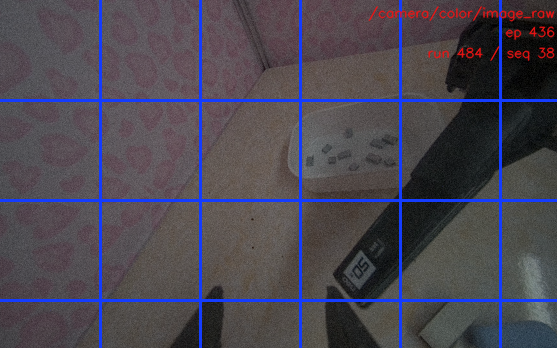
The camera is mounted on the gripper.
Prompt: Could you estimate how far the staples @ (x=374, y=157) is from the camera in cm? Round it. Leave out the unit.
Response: 40

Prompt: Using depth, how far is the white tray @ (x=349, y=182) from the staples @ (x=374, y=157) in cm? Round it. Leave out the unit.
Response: 9

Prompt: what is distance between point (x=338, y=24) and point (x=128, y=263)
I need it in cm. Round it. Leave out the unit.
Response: 84

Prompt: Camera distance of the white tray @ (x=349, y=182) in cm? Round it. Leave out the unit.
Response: 36

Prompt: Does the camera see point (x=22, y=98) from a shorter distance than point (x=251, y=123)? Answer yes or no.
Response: Yes

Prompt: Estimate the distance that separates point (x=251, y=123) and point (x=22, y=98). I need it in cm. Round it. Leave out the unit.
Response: 45

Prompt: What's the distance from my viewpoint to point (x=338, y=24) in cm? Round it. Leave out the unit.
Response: 66

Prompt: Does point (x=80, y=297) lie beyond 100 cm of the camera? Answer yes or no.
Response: No

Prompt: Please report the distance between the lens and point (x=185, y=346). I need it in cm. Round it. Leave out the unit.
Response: 6

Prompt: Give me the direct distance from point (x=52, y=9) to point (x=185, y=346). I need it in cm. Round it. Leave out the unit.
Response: 57

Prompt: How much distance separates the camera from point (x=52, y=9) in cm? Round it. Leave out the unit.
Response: 37

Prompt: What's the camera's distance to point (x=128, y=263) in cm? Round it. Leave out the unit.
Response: 51

